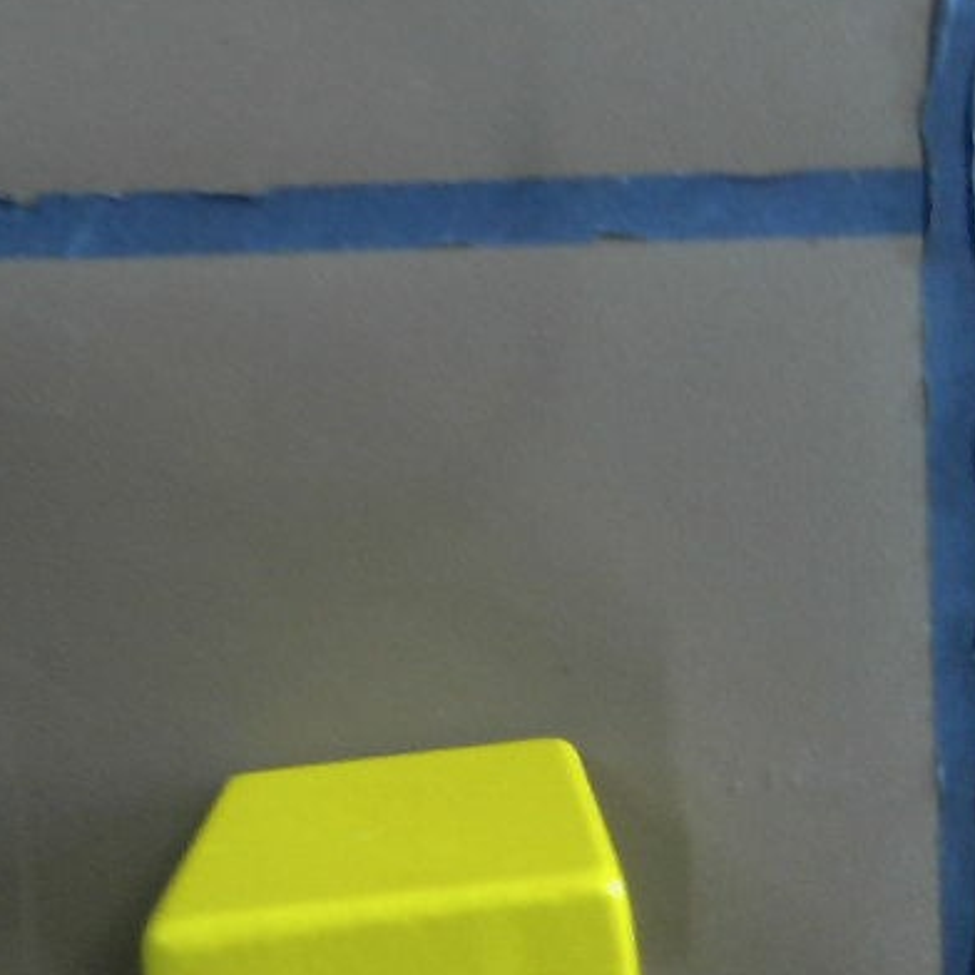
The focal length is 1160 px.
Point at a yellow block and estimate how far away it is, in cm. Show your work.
Position in the image: (458, 861)
Edges: (185, 859), (615, 859)
Size in the image = 615 - 185 = 430 px
Real size ≈ 4.9 cm
Distance = focal length · real size / size in the image = 1160 · 4.9 / 430 = 13.2 cm
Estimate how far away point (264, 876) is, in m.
0.125
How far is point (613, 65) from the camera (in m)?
0.164
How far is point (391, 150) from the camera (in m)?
0.165
